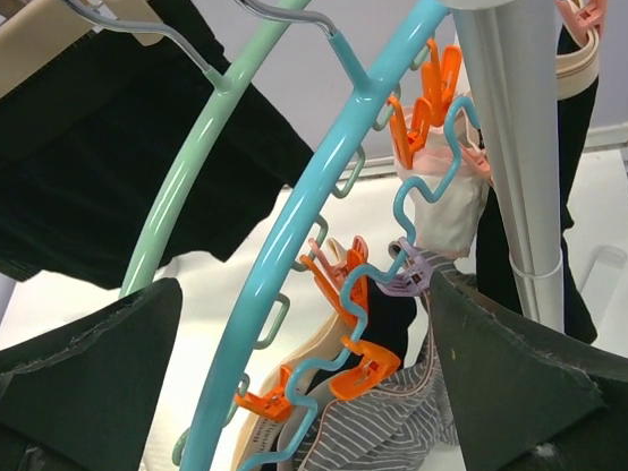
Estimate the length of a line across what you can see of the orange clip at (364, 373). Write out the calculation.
Physical size ≈ 3.0 cm
Endpoints: (358, 396), (373, 343)
Size in pixels = √((373 − 358)² + (396 − 343)²) = 55 px
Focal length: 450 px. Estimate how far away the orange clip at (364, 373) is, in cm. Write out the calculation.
Distance from the camera = focal length × physical size ÷ size in pixels = 450 × 3.0 ÷ 55 = 24.5 cm
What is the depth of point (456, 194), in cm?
32.7
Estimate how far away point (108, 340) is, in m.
0.10
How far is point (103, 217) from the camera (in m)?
0.39
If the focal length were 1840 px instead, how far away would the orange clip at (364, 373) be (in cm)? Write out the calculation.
Distance from the camera = focal length × physical size ÷ size in pixels = 1840 × 3.0 ÷ 55 = 100.4 cm
